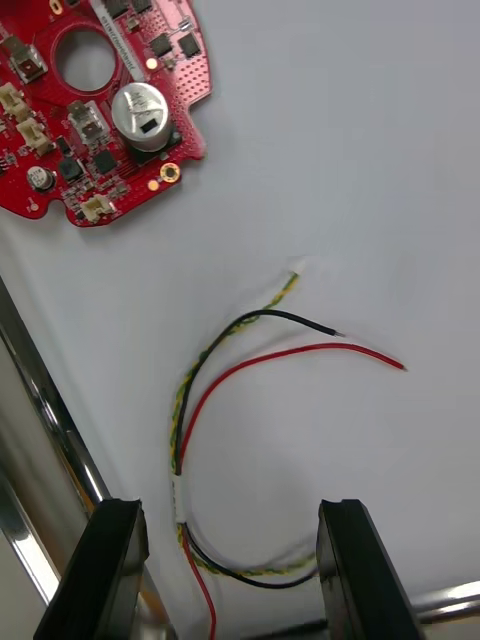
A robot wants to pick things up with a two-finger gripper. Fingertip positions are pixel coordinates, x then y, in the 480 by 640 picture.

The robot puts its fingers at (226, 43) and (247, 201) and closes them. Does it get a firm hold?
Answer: No

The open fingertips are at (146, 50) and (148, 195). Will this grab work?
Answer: Yes

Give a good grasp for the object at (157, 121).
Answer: [[91, 150], [202, 100]]

